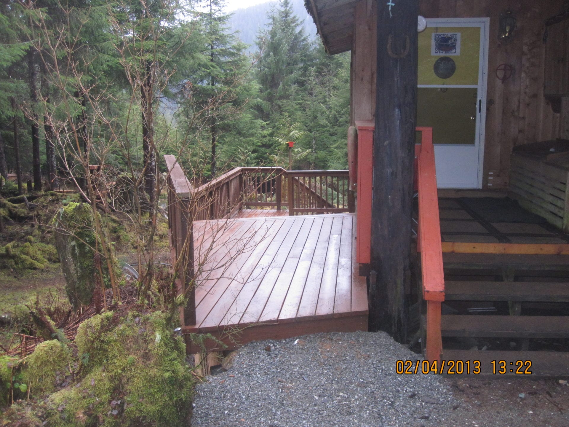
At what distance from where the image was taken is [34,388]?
2.18m

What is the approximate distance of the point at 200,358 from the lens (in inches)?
148

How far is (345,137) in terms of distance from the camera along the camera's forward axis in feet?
77.6

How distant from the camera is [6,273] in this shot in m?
7.09

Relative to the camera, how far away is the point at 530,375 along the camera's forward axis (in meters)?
2.85

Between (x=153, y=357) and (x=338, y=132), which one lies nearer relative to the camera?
(x=153, y=357)

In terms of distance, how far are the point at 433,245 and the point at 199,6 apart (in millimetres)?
10905

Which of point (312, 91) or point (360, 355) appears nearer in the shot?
point (360, 355)

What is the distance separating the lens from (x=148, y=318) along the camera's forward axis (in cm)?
229

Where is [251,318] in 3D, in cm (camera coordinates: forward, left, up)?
(325, 23, -73)

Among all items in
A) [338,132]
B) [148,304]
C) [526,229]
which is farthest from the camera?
[338,132]

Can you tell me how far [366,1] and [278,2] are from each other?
27.7 metres

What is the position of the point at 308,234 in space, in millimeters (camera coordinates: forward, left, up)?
(5586, -296, -253)

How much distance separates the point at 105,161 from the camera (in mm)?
2998

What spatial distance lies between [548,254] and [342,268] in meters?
1.69

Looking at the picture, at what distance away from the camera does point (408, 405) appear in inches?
102

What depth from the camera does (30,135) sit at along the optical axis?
13.1m

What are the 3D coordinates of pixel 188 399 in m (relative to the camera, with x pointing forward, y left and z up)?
(2.25, 0.47, -0.91)

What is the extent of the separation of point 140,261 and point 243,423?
1.04 m

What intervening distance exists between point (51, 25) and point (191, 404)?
8.22 meters

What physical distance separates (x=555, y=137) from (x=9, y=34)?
25.7ft

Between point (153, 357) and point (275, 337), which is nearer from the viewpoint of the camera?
point (153, 357)

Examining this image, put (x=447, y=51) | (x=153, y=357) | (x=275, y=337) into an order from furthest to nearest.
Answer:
1. (x=447, y=51)
2. (x=275, y=337)
3. (x=153, y=357)
